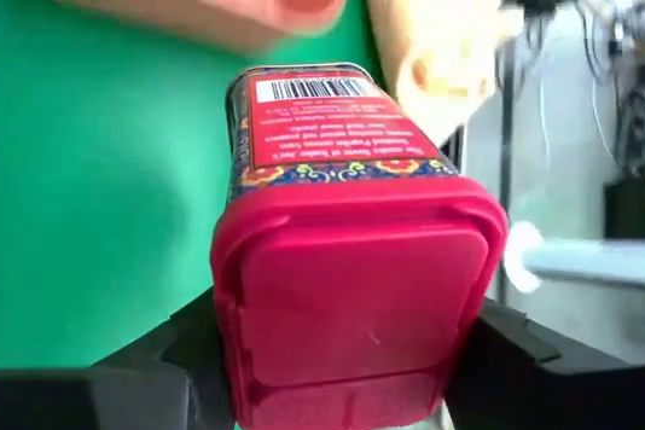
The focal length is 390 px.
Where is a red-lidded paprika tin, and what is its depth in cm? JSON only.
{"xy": [359, 237], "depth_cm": 5.5}
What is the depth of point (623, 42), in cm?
217.9
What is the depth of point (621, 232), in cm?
217.8
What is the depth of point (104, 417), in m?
0.040
